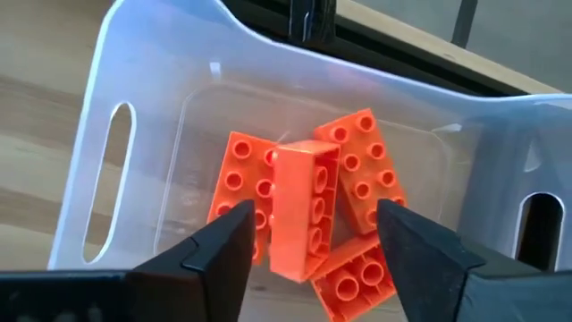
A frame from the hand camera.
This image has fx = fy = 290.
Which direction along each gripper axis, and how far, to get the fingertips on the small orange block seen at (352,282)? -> 0.8 in right, 2.3 in down, 1.0 in forward.
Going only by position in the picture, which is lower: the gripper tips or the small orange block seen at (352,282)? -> The small orange block seen at (352,282).
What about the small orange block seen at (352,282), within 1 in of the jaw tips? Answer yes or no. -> No.
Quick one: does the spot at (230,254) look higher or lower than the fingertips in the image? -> Lower.
